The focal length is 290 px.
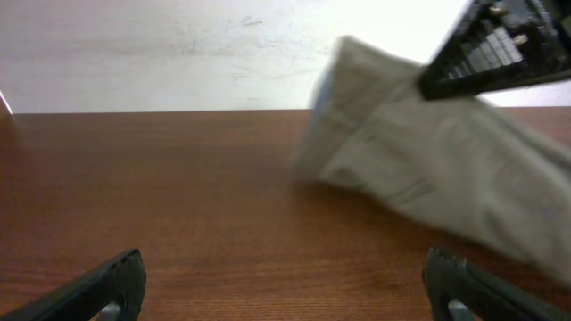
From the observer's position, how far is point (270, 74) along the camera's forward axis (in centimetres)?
57.9

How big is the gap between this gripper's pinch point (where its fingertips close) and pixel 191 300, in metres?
0.206

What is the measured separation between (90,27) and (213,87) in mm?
243

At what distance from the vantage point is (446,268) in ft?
0.271

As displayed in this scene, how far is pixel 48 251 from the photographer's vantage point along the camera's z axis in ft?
1.001

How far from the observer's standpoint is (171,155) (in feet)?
1.528

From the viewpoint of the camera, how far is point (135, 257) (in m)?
0.091

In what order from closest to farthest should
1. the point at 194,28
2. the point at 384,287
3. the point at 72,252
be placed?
the point at 384,287, the point at 72,252, the point at 194,28

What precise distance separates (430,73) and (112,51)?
58.0 centimetres

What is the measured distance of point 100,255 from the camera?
30.0 cm

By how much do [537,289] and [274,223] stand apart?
0.262 m

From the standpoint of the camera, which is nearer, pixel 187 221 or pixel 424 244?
pixel 424 244

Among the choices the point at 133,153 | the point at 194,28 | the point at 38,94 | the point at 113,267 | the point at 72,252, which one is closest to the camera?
the point at 113,267

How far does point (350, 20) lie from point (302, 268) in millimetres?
450

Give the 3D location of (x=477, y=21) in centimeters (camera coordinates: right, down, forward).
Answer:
(11.2, -8.2, 16.8)

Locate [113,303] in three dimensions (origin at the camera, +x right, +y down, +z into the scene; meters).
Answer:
(-0.049, 0.040, 0.081)

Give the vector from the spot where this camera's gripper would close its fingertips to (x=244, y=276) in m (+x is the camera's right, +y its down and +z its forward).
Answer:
(-0.039, 0.078, 0.184)

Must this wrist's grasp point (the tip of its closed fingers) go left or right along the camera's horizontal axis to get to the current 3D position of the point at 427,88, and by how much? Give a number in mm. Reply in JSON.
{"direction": "right", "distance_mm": 101}

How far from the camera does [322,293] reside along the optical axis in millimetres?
264

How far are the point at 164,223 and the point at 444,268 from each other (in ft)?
1.056

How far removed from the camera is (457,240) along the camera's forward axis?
0.315 meters

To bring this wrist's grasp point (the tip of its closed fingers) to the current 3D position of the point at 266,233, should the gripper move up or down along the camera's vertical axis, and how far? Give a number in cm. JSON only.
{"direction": "down", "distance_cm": 4.7}

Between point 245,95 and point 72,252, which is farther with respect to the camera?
point 245,95

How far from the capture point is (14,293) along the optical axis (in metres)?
0.265

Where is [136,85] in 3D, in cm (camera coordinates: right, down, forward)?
(-30.6, -15.6, 58.6)

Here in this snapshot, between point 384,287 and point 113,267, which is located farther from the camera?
point 384,287

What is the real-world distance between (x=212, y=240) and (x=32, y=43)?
55.5 centimetres
